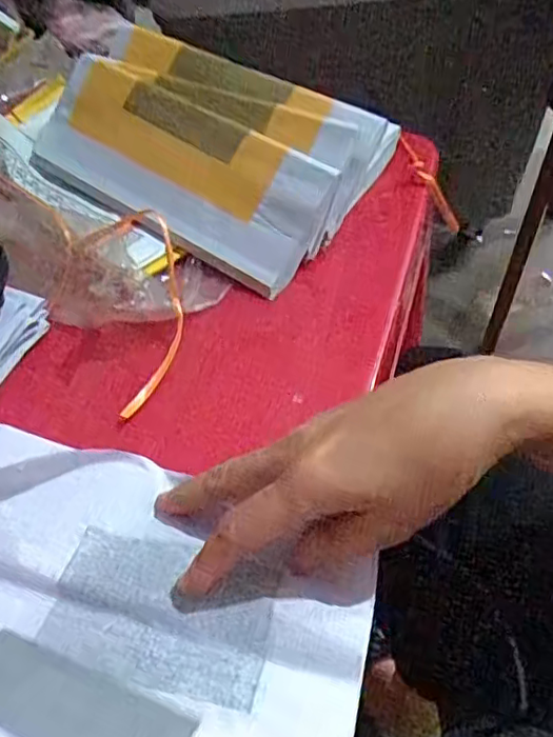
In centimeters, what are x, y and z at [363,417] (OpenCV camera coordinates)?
(3.8, 2.1, 28.0)

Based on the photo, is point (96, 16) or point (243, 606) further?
point (96, 16)

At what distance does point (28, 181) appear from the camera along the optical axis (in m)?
0.502

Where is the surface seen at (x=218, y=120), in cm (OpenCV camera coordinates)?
(-4.2, -17.9, 46.4)

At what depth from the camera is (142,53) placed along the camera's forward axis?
0.502 m

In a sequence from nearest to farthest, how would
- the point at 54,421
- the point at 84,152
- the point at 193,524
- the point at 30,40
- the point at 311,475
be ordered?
the point at 311,475 → the point at 193,524 → the point at 54,421 → the point at 84,152 → the point at 30,40

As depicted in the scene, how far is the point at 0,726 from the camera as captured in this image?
0.251 meters

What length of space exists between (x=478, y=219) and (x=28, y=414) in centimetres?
97.1

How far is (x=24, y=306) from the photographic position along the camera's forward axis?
0.429 metres

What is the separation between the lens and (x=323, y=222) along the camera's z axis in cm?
44.7

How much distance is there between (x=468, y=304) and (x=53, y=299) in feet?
2.660

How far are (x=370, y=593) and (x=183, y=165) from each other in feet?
1.042

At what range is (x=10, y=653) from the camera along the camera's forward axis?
29.0 cm

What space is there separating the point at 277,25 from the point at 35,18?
0.754 metres

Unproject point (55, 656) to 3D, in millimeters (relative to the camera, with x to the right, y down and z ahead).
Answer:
(-99, 129, 291)

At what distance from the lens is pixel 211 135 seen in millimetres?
468

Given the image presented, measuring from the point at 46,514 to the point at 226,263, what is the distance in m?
0.206

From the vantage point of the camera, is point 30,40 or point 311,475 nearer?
point 311,475

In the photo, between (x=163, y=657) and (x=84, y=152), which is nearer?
(x=163, y=657)

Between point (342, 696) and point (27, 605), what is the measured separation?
0.155 meters

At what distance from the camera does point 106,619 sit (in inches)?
12.19

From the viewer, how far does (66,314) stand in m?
0.438

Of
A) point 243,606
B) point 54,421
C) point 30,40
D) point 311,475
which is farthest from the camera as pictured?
point 30,40
